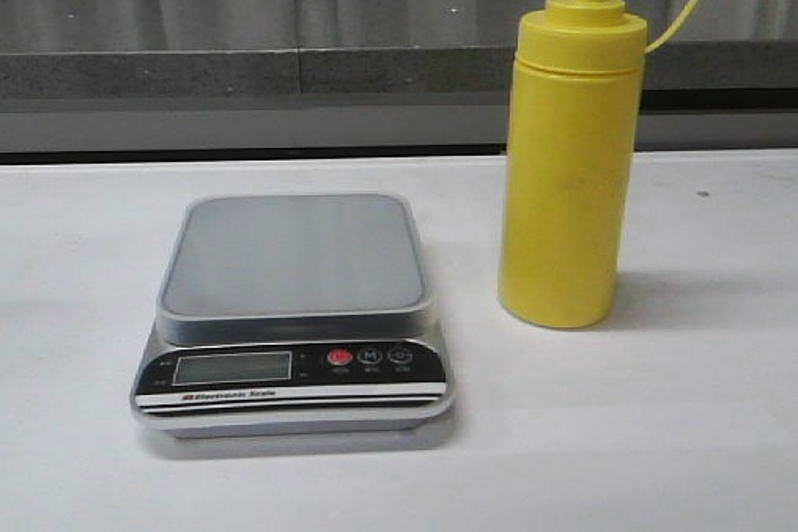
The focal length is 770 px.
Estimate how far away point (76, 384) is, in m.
0.384
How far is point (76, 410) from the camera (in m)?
0.366
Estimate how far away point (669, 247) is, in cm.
50.6
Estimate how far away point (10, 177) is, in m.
0.636
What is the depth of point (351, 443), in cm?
34.4
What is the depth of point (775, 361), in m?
0.391
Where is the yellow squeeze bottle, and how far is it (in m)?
(581, 62), 0.368 m
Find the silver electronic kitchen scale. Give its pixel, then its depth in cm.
(295, 337), 37.8 cm
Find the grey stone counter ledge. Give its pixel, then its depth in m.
(759, 27), 1.230 m
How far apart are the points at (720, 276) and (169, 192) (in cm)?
39.1
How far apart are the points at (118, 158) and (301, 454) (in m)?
0.398
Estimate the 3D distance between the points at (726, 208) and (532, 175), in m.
0.235
